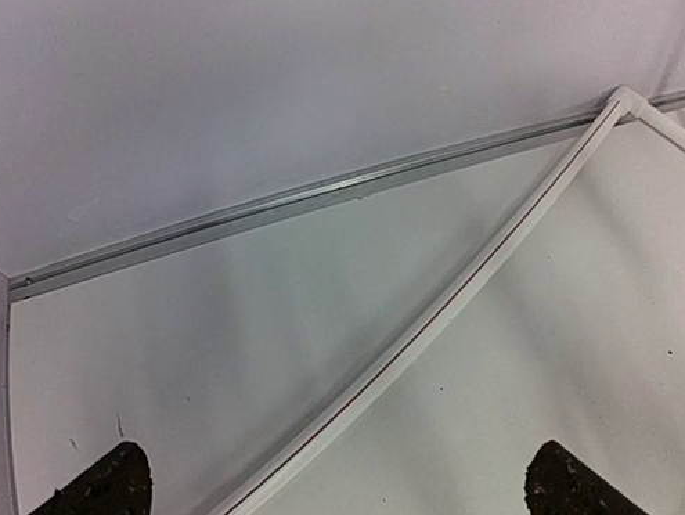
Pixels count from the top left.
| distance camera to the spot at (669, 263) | 18.5 in. |
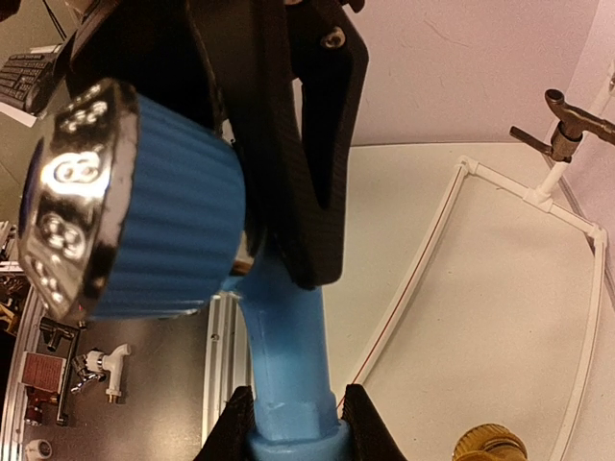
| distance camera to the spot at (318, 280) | 2.9 in. |
